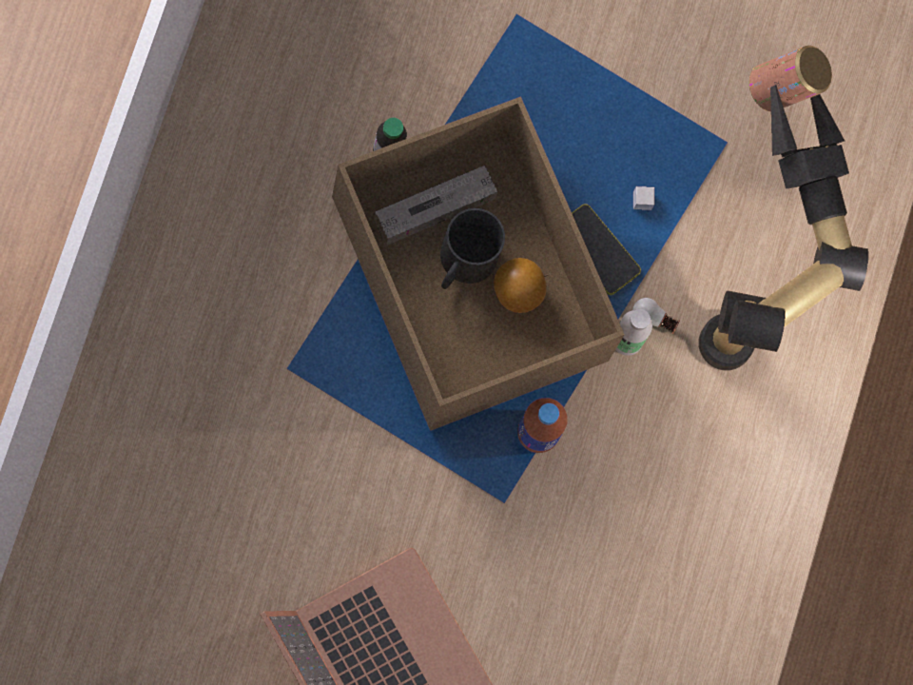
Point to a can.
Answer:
[791, 77]

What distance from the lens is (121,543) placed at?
185.63 inches

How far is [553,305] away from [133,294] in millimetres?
649

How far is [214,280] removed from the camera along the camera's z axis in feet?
15.837

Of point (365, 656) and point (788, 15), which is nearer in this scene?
point (365, 656)

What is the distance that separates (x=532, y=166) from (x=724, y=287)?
0.363 meters

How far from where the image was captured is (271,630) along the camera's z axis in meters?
4.514

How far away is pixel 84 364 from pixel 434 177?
61.8 centimetres

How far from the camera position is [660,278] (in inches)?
192.69

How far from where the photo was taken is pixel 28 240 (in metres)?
5.646

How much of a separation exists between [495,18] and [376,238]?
41.4cm

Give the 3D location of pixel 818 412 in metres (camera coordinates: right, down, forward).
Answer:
(0.562, 0.108, 4.865)

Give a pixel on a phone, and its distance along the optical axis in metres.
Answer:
(605, 251), 4.885 metres

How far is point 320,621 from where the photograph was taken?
4.701 m

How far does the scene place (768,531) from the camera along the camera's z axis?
15.789 feet

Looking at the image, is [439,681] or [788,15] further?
[788,15]

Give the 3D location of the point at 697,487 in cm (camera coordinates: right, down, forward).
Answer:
(37.1, 22.3, 481.9)

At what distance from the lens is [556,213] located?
4.784m
